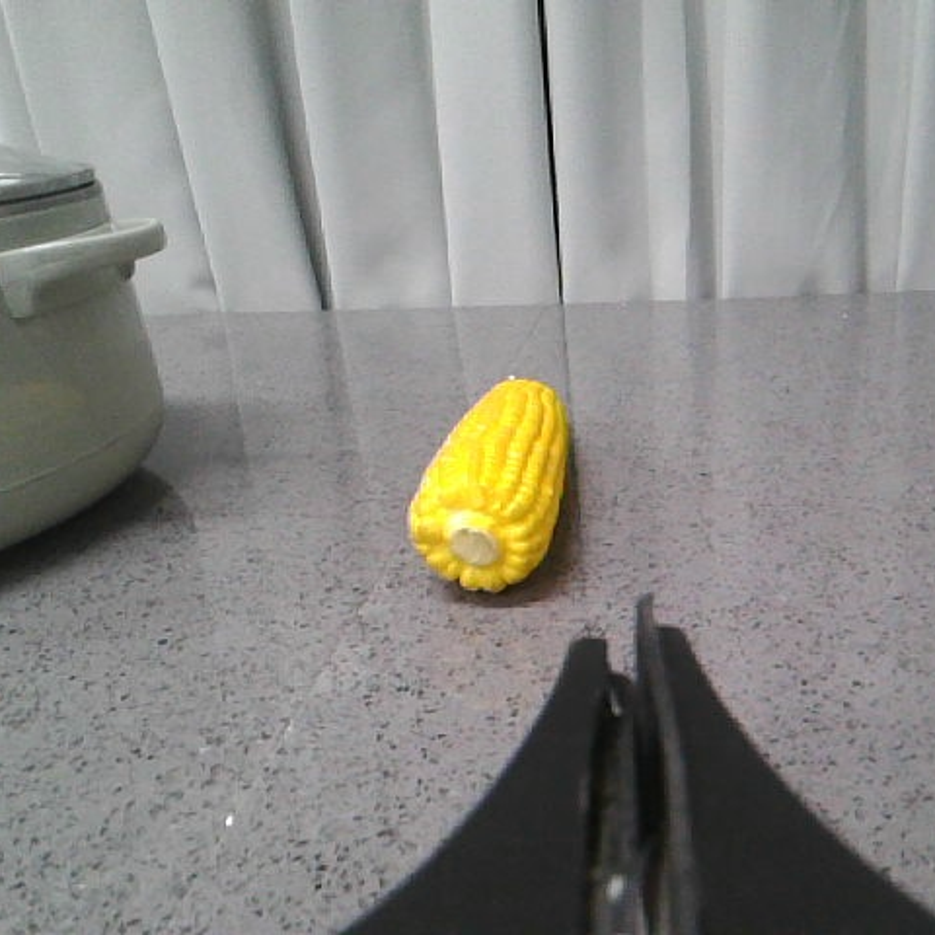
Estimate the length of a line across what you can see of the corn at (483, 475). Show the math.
Actual size ~ 5.3 cm
Endpoints: (436, 452), (560, 514)
Apparent size = sqrt((560 - 436)**2 + (514 - 452)**2) = 139 px
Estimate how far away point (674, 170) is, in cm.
74.3
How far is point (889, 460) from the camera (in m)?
0.44
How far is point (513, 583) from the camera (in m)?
0.35
